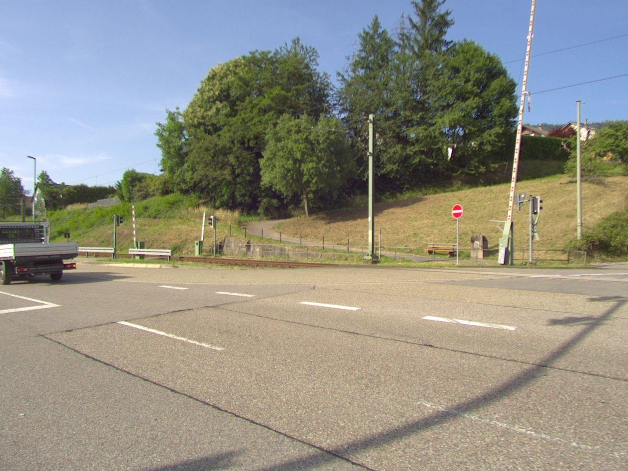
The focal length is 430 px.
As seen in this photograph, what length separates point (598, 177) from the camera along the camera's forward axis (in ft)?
125

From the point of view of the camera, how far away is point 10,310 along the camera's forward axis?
914 centimetres

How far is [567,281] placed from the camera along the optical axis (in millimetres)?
12567

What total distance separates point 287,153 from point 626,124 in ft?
97.4

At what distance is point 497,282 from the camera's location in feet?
41.3

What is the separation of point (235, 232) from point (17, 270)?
21935 mm

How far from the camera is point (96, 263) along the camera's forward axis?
24551 millimetres

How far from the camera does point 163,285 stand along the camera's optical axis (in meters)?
14.2

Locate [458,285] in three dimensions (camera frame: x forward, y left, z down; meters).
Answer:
(12.22, -4.04, 1.37)

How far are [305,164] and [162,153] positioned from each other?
68.2 ft

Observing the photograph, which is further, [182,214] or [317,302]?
[182,214]

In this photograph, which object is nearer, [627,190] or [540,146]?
[627,190]

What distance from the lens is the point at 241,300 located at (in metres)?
10.1

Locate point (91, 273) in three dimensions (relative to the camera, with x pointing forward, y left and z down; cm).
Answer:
(1961, 1037, 172)

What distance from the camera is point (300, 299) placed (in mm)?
10256

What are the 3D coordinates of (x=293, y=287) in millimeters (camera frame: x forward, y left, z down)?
(12511, 619, 1471)

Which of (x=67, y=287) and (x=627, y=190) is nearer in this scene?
(x=67, y=287)

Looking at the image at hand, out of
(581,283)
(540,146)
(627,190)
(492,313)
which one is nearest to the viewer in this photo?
(492,313)

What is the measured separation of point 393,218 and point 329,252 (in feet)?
29.2

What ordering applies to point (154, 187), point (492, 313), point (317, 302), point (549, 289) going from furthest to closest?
1. point (154, 187)
2. point (549, 289)
3. point (317, 302)
4. point (492, 313)

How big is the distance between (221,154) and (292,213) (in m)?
9.40

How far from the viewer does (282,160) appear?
3441 centimetres

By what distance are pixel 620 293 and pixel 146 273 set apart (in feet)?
55.3
